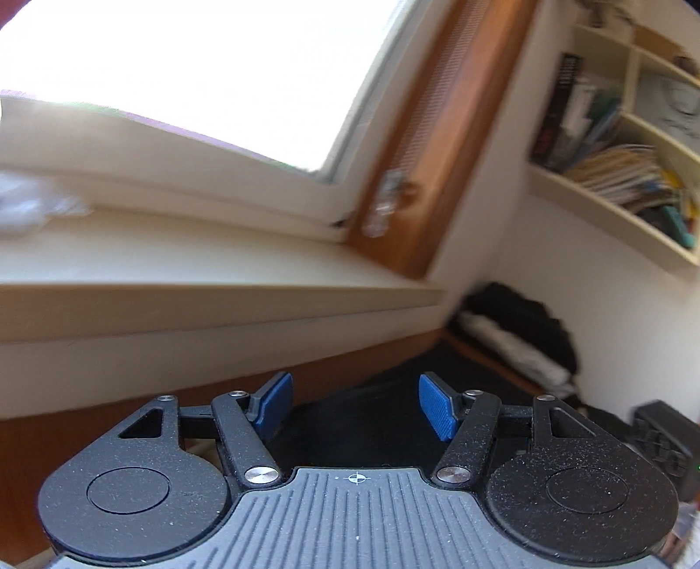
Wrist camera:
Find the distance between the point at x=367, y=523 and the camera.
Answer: I'd say 46 millimetres.
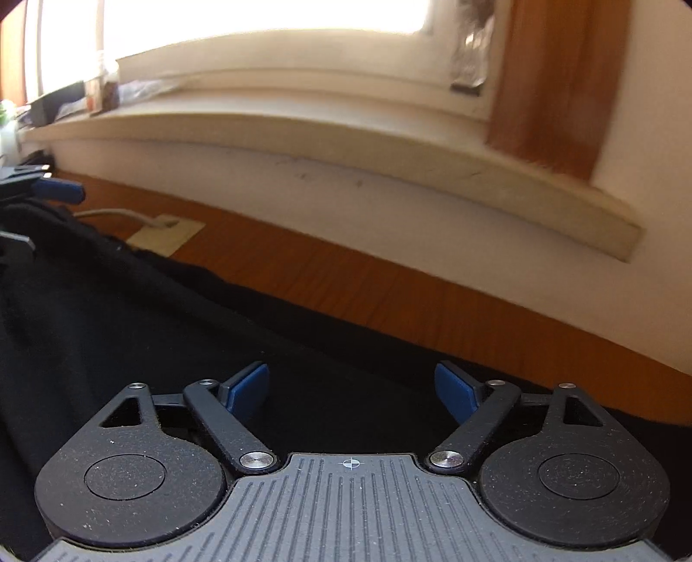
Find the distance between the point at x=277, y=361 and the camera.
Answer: I'd say 136 millimetres.
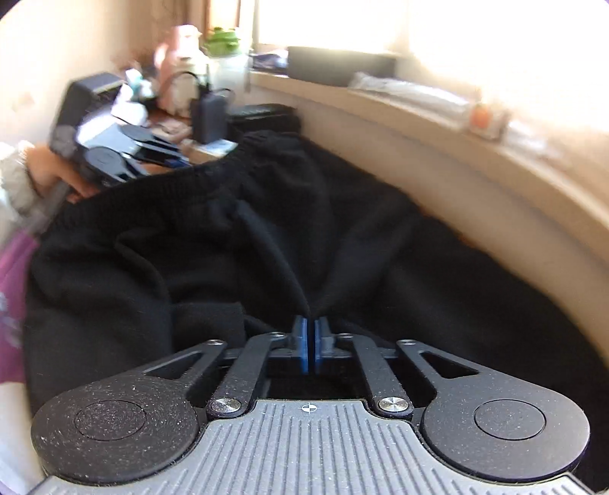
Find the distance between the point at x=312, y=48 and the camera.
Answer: I'd say 339 millimetres.
